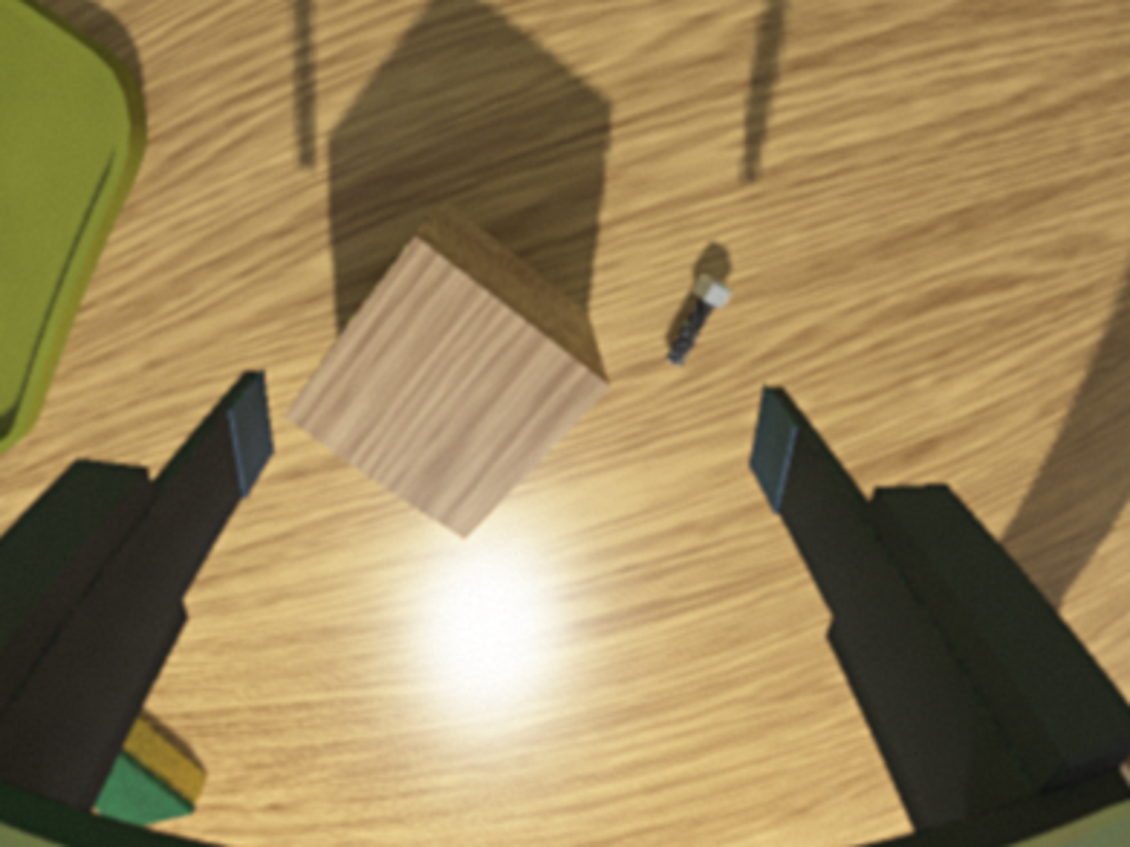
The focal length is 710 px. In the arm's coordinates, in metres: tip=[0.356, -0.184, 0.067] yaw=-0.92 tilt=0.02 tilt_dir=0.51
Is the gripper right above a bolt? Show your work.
Bolt: pixel (697, 316)
Going straight down, the gripper lands at: (512, 420)
Offset right in the picture ≈ 0.050 m
Offset up in the picture ≈ 0.011 m
Picture right, in the arm's axes = (cos(yaw), sin(yaw)) = (cos(-0.92), sin(-0.92)) = (0.606, -0.796)
Picture up, in the arm's axes = (-sin(yaw), cos(yaw)) = (0.796, 0.606)
Move = offset right × picture right + offset up × picture up = 0.050 × (0.606, -0.796) + 0.011 × (0.796, 0.606) = (0.039, -0.033) m
Goal = tip + move = (0.356, -0.184) + (0.039, -0.033) = (0.395, -0.217) m
Length of the move = √(0.039² + (-0.033)²) = 0.051 m
Lined up (within 0.02 m)? 0.051 ≥ 0.02, so no
